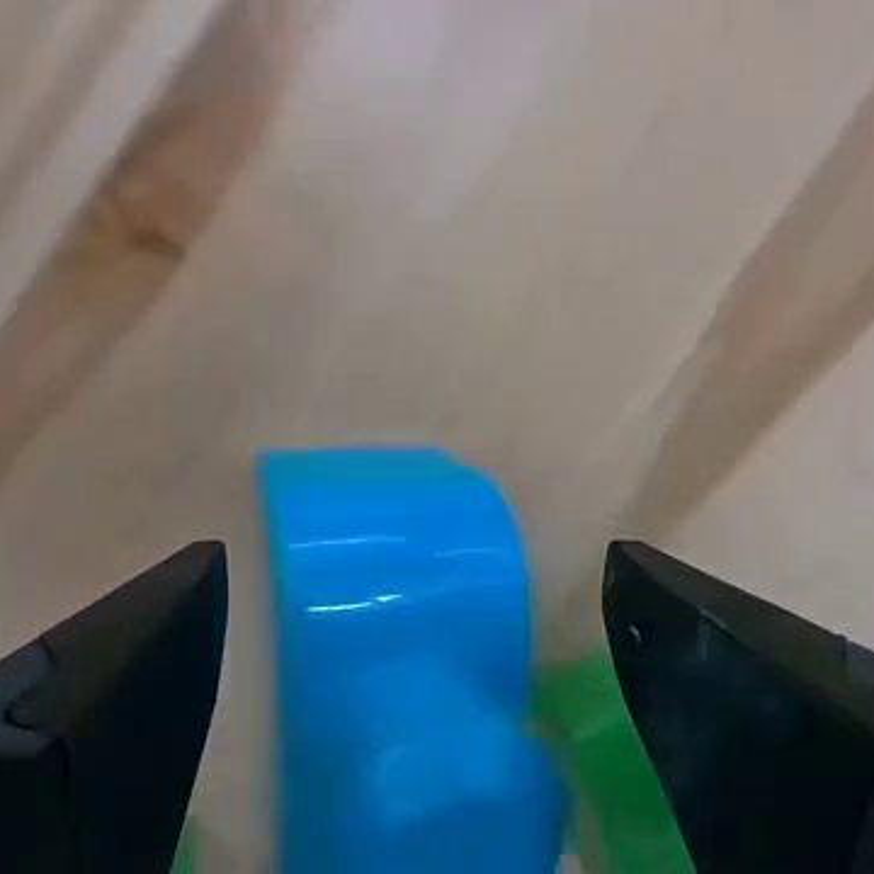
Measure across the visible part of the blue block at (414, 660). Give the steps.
True span: about 3.3 cm
Opposite edges: (277, 668), (529, 655)
Span in pixels = sqrt((529 - 277)^2 + (668 - 655)^2) = 252 px
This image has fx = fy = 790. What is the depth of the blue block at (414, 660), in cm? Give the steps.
Distance = focal length * true span / span in pixels = 790 * 3.3 / 252 = 10.3 cm
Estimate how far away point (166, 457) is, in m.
0.124
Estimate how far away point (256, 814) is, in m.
0.140
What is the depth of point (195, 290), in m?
0.120
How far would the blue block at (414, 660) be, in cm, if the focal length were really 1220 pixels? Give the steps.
Distance = focal length * true span / span in pixels = 1220 * 3.3 / 252 = 16.0 cm
